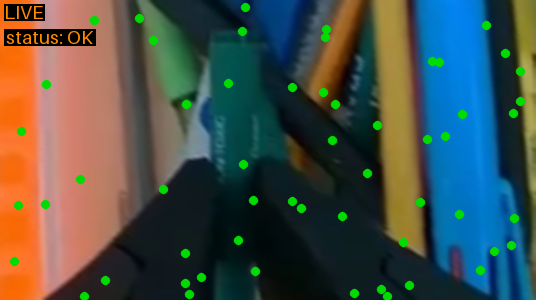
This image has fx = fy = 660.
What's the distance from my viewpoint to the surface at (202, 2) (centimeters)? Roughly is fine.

about 16 centimetres

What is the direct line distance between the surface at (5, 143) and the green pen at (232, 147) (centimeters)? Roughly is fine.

about 13 centimetres

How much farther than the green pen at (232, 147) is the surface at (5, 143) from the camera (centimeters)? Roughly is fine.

about 10 centimetres

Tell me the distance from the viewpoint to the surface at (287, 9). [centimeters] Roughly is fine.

about 16 centimetres

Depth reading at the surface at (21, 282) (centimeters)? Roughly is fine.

about 19 centimetres

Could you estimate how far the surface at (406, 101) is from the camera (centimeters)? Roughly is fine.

about 14 centimetres

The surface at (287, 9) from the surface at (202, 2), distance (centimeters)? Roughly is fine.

about 2 centimetres

